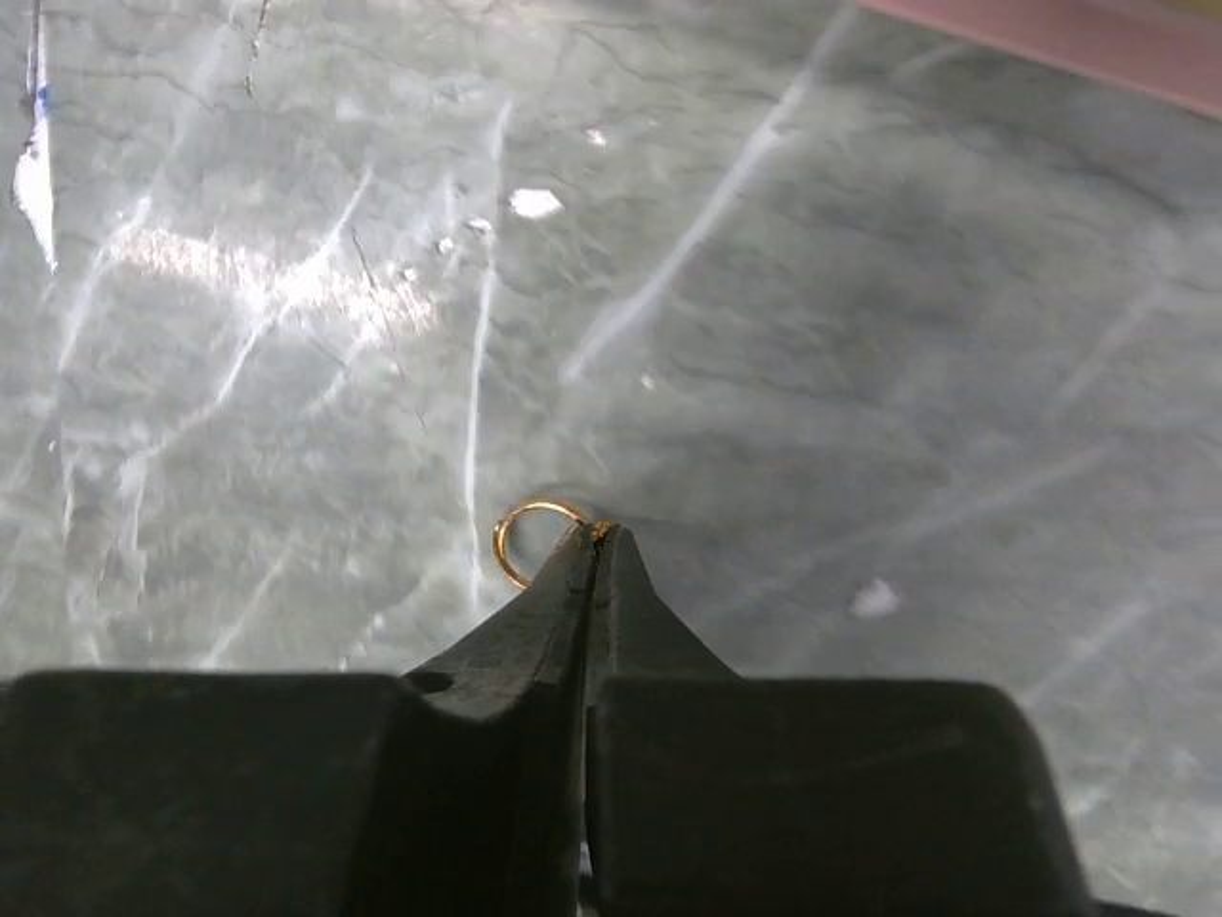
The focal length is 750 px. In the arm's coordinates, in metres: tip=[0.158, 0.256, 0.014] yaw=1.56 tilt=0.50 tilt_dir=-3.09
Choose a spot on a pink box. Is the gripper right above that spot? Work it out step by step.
Pink box: at (1156, 48)
Spot straight below the gripper: (600, 531)
Gap right in the picture: about 0.091 m
Gap up in the picture: about 0.089 m
Picture right, in the arm's axes = (cos(yaw), sin(yaw)) = (cos(1.56), sin(1.56)) = (0.011, 1.000)
Picture up, in the arm's axes = (-sin(yaw), cos(yaw)) = (-1.000, 0.011)
Move = gap right * picture right + gap up * picture up = 0.091 * (0.011, 1.000) + 0.089 * (-1.000, 0.011) = (-0.088, 0.092) m
New position = tip + move = (0.158, 0.256) + (-0.088, 0.092) = (0.070, 0.348) m
Distance to move = sqrt((-0.088)^2 + 0.092^2) = 0.127 m
Lined up (within 0.02 m)? 0.127 >= 0.02, so no
